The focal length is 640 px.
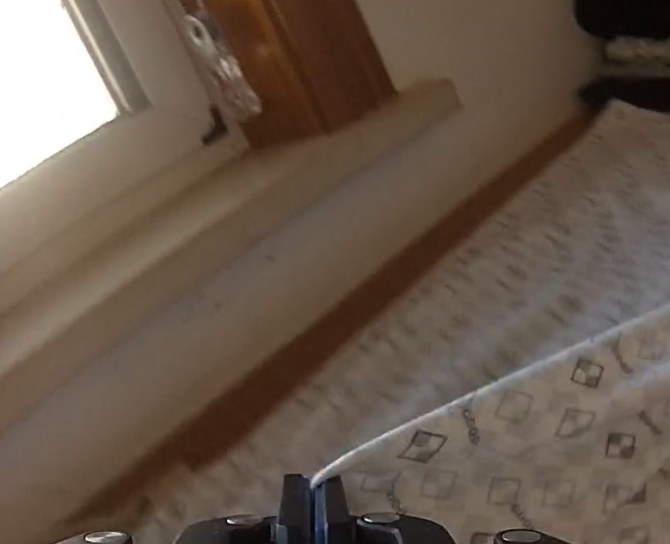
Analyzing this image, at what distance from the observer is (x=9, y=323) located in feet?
1.237

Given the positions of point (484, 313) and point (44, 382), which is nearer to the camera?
point (44, 382)

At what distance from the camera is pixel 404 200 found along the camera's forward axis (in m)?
0.504

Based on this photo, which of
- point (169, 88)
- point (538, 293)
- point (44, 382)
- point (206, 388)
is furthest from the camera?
point (169, 88)

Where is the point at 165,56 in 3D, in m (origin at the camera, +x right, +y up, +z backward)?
(-0.133, 0.174, -0.480)

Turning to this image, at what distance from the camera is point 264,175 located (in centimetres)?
42.0

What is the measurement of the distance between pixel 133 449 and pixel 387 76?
32.3 cm

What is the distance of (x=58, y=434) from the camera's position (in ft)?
1.153

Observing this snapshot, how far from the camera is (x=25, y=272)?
0.422 meters

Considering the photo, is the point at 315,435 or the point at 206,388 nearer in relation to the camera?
the point at 315,435

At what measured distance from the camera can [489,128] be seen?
1.845 ft

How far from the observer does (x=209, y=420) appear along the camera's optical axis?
1.287 feet

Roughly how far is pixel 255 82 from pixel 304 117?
50 millimetres

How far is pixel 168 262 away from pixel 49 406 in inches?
4.42

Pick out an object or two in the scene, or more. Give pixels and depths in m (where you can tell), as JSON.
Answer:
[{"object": "sill", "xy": [162, 229]}, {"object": "patterned garment", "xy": [600, 229], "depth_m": 0.397}]

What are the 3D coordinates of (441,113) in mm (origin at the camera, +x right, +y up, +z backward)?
(81, 122, -475)

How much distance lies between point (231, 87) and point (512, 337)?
275mm

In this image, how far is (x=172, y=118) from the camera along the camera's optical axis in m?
0.489
